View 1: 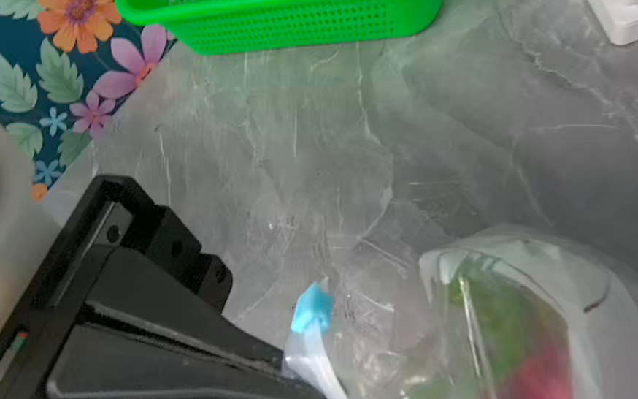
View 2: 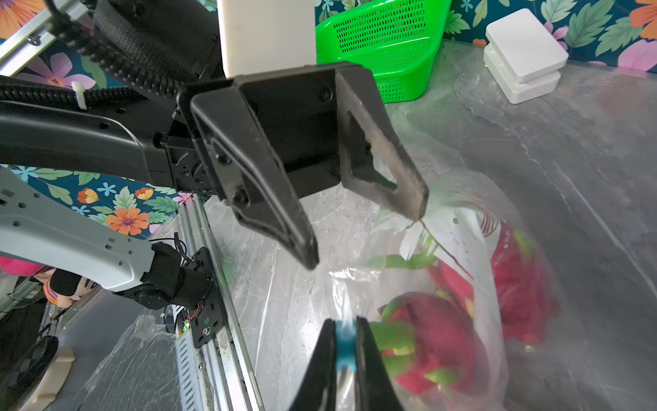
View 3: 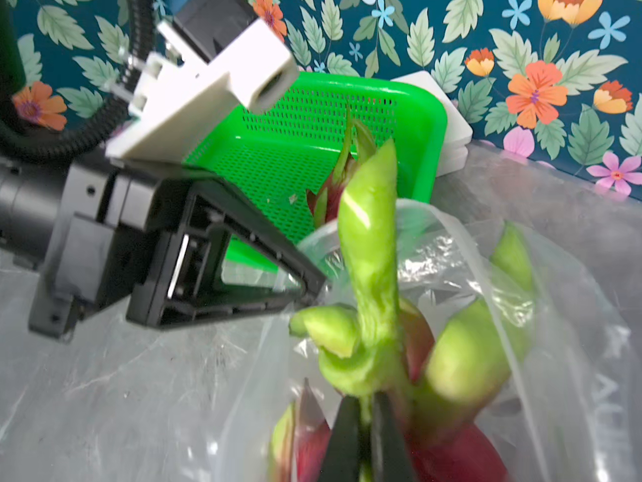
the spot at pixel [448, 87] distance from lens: 46.7 centimetres.
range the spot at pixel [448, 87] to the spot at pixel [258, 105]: 40.5 centimetres.
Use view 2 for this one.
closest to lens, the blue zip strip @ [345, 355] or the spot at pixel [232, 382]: The blue zip strip @ [345, 355].
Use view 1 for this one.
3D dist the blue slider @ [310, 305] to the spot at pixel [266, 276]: 30.0 centimetres.
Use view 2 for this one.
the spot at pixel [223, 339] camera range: 41.8 centimetres.
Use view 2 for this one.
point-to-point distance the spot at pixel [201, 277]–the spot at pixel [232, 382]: 19.4 centimetres.
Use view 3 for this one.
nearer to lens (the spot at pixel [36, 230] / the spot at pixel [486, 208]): The spot at pixel [36, 230].
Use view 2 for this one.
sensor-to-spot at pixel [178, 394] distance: 40.3 centimetres.
